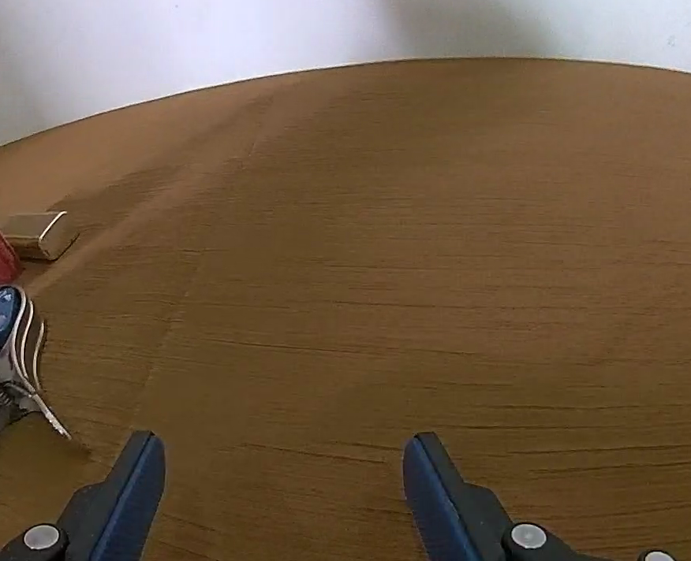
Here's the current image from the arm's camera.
From the camera's viewpoint, the closer of the point at (57, 484) and the point at (234, 36) is the point at (57, 484).
In terms of distance to the camera, between the point at (327, 208) and the point at (55, 6) the larger belongs to the point at (55, 6).
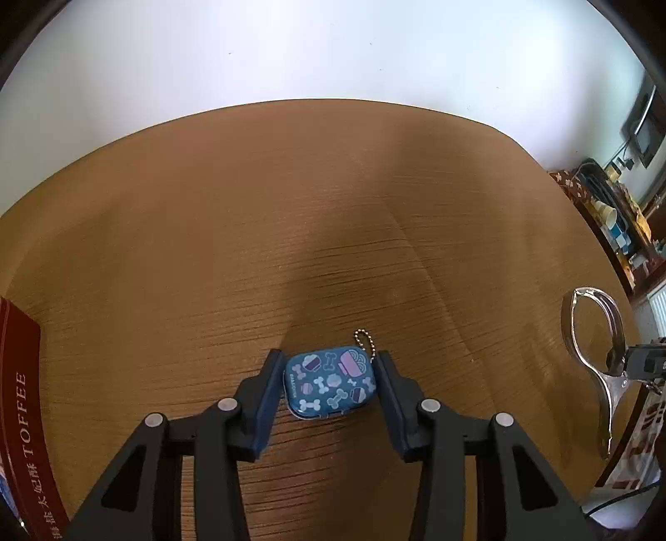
From the camera's viewpoint, the closer of the point at (161, 406) and the point at (191, 300) is the point at (161, 406).
In terms of distance to the camera, between the point at (226, 348) and the point at (279, 286) the larger belongs to the point at (279, 286).
